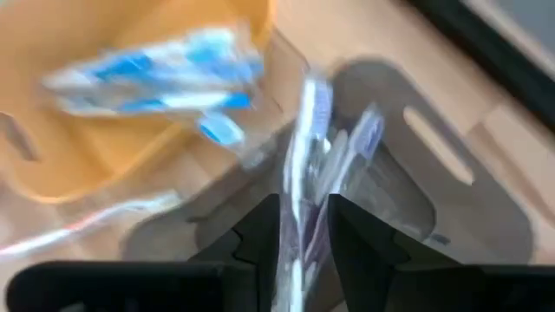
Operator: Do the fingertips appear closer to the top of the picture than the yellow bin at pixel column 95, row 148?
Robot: No.
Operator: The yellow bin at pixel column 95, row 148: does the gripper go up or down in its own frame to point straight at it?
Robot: Down.
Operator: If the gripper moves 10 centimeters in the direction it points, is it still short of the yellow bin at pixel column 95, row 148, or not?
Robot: Yes.
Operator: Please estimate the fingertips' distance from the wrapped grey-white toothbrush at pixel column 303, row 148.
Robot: 6.1 centimeters.
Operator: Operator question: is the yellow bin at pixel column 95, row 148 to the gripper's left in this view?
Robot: Yes.
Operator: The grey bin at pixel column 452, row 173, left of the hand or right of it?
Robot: Right.
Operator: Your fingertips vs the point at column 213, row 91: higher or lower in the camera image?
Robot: Lower.
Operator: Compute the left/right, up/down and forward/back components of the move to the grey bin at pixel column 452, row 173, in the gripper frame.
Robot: Right by 12.6 centimeters, down by 3.4 centimeters and forward by 10.5 centimeters.
